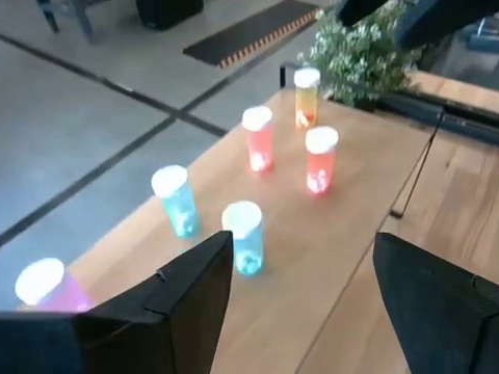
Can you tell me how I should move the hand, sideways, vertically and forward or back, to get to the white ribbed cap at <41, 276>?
Roughly 151 millimetres left, 60 millimetres down and 70 millimetres forward.

